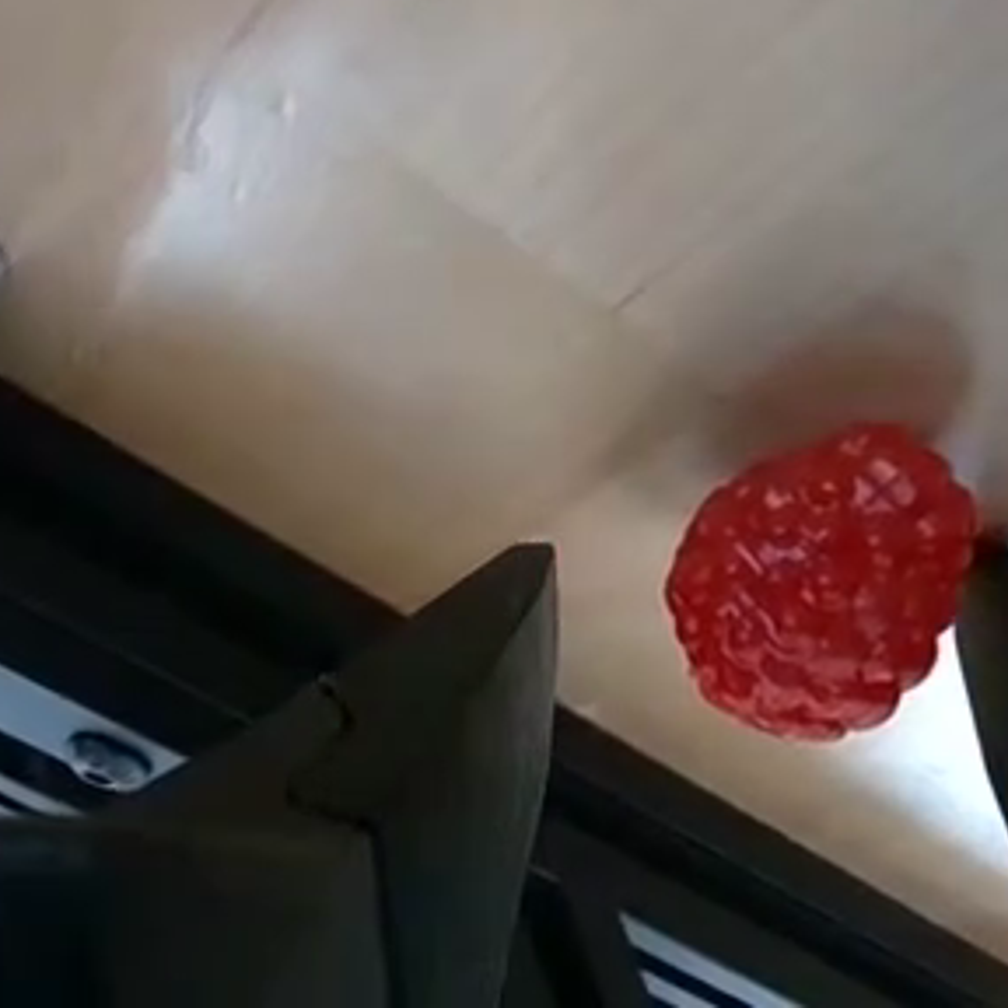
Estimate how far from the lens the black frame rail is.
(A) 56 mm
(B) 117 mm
B

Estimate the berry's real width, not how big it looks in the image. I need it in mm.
23 mm

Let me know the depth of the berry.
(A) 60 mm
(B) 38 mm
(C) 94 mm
C

